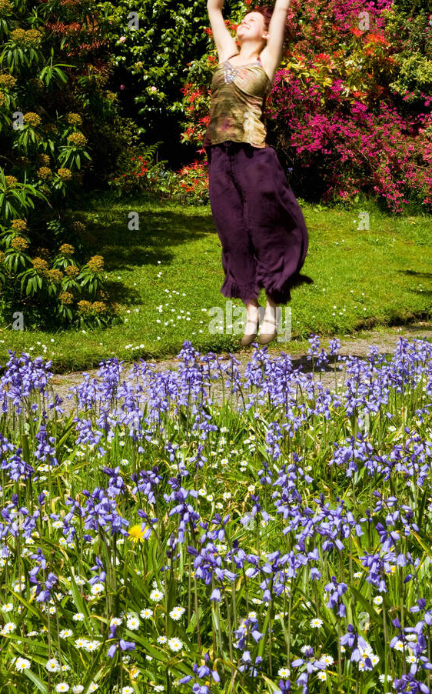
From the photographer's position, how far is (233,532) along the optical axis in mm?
3793

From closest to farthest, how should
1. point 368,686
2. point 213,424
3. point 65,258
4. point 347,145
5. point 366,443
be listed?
point 368,686 → point 366,443 → point 213,424 → point 65,258 → point 347,145

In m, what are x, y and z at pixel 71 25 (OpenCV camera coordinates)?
(-1.74, -3.86, 11.62)

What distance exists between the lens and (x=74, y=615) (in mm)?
3065

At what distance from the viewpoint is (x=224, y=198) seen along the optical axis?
6.52 m

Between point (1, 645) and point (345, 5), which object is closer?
point (1, 645)

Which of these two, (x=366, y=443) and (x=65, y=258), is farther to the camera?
(x=65, y=258)

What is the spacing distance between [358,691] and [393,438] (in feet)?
7.95

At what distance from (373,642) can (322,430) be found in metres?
2.24

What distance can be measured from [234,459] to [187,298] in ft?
18.9

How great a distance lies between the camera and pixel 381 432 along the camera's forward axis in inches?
189

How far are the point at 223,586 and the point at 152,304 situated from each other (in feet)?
24.2

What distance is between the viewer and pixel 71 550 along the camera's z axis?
3438 mm

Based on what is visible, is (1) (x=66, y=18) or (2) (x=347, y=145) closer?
(1) (x=66, y=18)

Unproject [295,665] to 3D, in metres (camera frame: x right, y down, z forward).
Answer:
(0.19, 0.75, 2.24)

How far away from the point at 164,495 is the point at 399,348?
241 centimetres

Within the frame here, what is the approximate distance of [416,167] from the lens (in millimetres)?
18042

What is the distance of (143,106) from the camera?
18316 millimetres

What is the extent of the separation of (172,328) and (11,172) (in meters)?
2.13

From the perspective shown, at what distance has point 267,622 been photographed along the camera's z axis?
106 inches

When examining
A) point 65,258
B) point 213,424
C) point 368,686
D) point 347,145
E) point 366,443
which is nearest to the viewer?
point 368,686

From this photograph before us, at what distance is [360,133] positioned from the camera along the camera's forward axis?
17.1 m

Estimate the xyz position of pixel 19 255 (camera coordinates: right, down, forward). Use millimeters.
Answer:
(-1784, -827, 8782)
